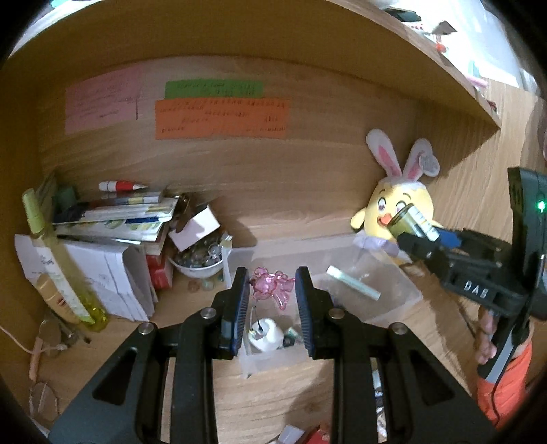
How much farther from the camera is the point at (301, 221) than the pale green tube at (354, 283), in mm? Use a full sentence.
The additional distance from the camera to the point at (301, 221), beyond the pale green tube at (354, 283), is 93 mm.
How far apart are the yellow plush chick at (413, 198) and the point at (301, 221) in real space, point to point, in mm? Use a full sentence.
The direct distance between the yellow plush chick at (413, 198) and the point at (301, 221) works out to 234 mm.
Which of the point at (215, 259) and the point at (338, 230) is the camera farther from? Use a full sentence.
Of the pair the point at (215, 259) and the point at (338, 230), the one farther out is the point at (338, 230).
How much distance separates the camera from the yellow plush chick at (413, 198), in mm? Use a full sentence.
The photo places the yellow plush chick at (413, 198) at a depth of 327 mm.
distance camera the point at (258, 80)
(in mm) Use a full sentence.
From the lens, the point at (258, 80) is about 266 mm away.
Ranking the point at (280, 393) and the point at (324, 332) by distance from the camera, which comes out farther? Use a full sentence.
In terms of distance to the camera, between the point at (280, 393) and the point at (324, 332) the larger belongs to the point at (280, 393).
